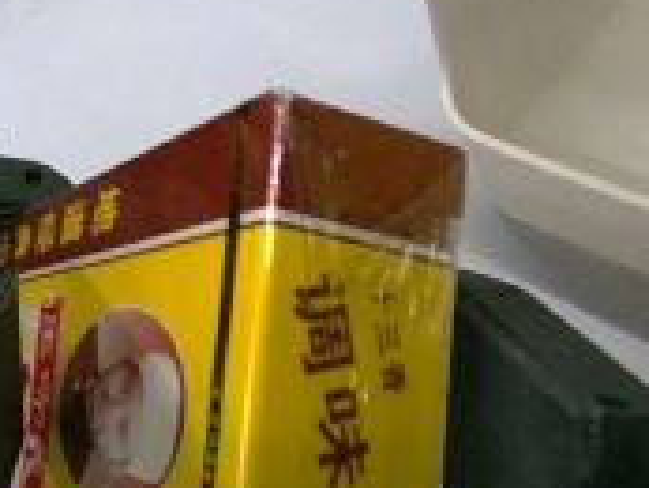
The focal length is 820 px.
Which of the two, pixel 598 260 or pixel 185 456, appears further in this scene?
pixel 598 260

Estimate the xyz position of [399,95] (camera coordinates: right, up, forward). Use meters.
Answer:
(0.027, 0.056, 0.327)

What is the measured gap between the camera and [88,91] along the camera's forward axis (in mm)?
393

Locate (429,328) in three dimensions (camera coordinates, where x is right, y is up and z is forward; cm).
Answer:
(0.8, -0.7, 6.5)

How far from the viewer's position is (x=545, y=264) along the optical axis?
0.27 meters

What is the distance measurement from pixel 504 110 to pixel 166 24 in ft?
0.64

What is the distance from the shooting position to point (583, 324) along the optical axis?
0.833 ft

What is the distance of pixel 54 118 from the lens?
0.39 m

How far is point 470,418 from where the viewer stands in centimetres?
10.2

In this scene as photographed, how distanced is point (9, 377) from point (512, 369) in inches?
2.24

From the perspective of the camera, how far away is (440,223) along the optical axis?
2.65 inches

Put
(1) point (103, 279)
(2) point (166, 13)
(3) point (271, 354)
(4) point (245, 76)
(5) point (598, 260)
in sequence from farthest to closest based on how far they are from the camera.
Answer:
(2) point (166, 13), (4) point (245, 76), (5) point (598, 260), (1) point (103, 279), (3) point (271, 354)

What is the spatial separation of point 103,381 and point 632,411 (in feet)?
0.16

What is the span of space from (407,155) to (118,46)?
0.37m

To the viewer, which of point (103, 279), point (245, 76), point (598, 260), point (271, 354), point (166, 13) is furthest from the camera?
point (166, 13)

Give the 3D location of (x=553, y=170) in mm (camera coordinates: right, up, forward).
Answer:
(56, 18, 225)

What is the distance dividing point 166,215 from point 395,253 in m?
0.02

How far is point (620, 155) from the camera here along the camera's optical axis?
0.917 feet

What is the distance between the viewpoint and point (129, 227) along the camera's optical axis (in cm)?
7.7

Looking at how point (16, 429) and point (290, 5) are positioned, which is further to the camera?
point (290, 5)

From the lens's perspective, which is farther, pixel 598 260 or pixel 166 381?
pixel 598 260

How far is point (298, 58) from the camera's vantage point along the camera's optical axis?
1.170 ft

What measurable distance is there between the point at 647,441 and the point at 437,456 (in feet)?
0.10
